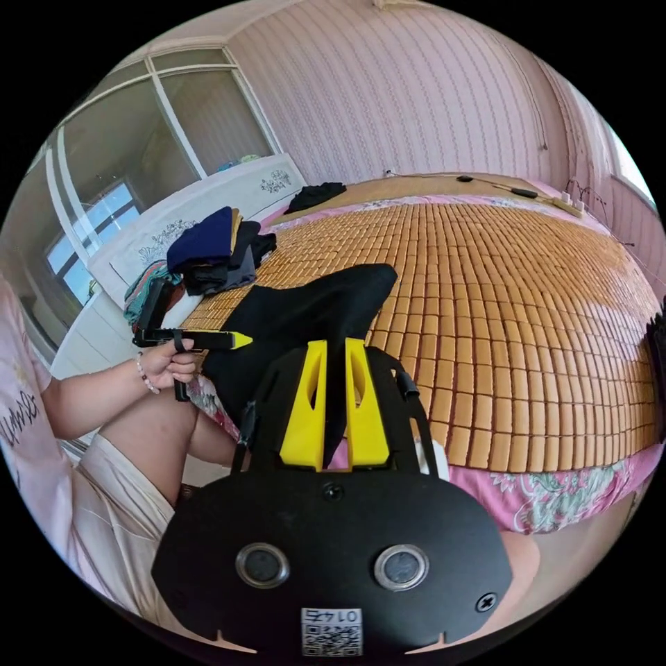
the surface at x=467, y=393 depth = 19.1 cm
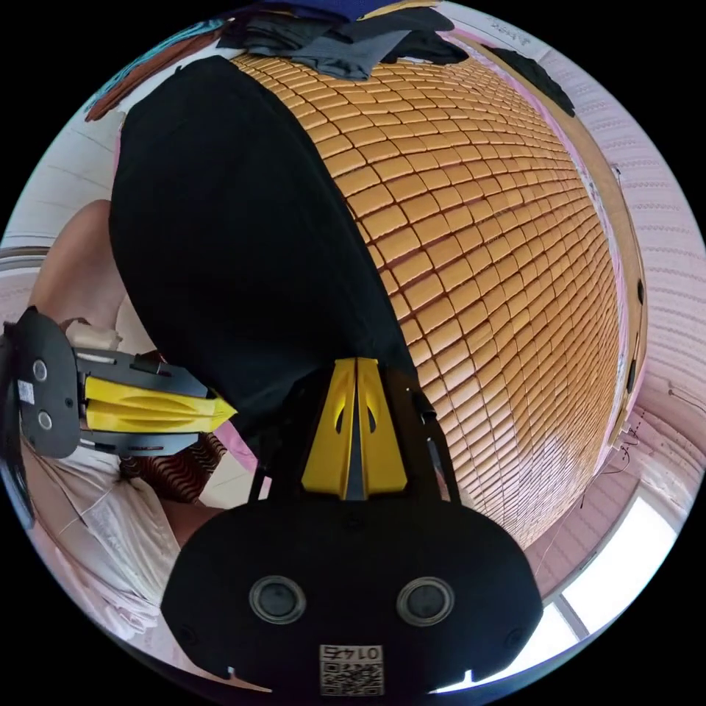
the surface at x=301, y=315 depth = 16.6 cm
